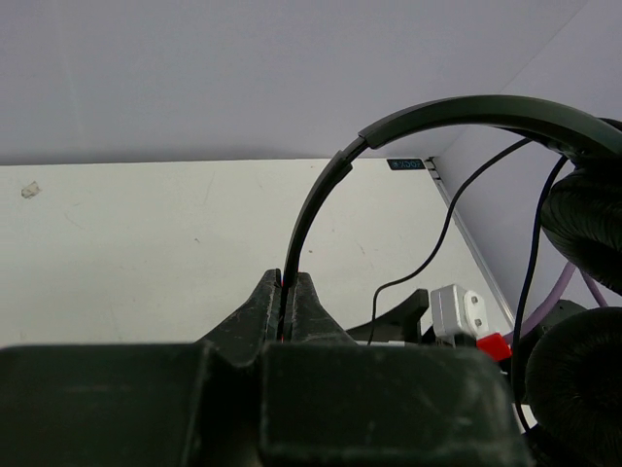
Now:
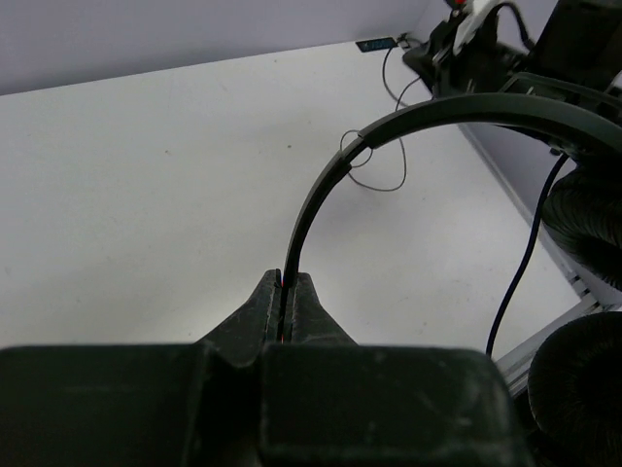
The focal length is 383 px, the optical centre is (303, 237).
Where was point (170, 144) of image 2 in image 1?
[201, 232]
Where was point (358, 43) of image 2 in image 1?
[388, 160]
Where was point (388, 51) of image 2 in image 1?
[415, 171]
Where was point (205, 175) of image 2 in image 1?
[227, 268]
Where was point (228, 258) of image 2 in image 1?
hidden
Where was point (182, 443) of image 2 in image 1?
on the gripper
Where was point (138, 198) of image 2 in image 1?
[160, 282]
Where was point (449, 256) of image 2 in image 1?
hidden
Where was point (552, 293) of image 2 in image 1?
hidden
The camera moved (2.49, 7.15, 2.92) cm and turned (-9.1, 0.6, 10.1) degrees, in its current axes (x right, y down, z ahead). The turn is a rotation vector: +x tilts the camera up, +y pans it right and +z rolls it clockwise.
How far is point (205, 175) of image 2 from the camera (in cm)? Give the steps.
In image 1: (227, 268)
Lens distortion: small
Without the rotation = (227, 268) rotated by (9.1, -0.6, -10.1) degrees = (224, 221)
Disparity in y = 221 - 175 = 46 px
Pixels from centre = 221 - 237 = -16 px
Depth = (focal length * move down - pixels from centre * move ahead) / disparity = (383 * 7.15 - (-16) * 2.92) / 46 = (2738.45 - (-46.72)) / 46 = 2785.17 / 46 = 60.5 cm
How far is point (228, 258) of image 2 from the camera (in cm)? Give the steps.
In image 1: hidden, so can't triangulate
Estimated depth ≈ 56.9 cm
